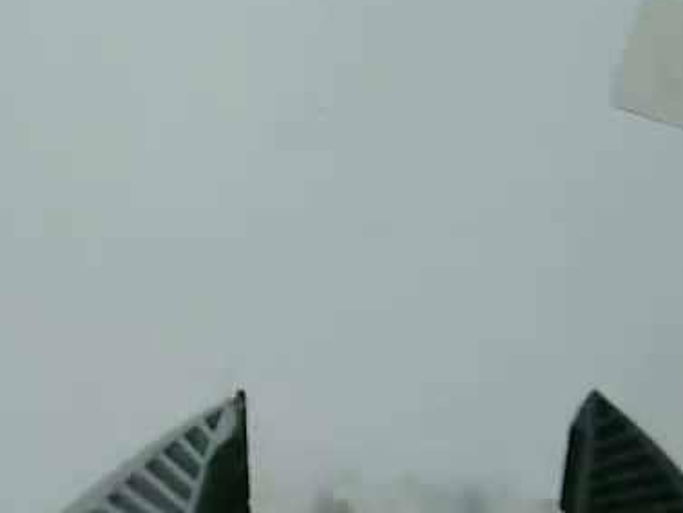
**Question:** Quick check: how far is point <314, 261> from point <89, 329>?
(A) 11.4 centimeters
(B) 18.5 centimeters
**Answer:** A

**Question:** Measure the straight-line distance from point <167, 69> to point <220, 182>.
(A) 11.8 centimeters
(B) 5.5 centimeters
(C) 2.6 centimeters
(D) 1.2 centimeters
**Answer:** B

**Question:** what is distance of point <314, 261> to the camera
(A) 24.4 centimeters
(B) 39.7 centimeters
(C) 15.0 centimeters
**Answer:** B

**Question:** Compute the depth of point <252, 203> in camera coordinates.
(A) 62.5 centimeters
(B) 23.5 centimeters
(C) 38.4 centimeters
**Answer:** C

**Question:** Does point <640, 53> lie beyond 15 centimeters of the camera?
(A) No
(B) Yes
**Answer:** B

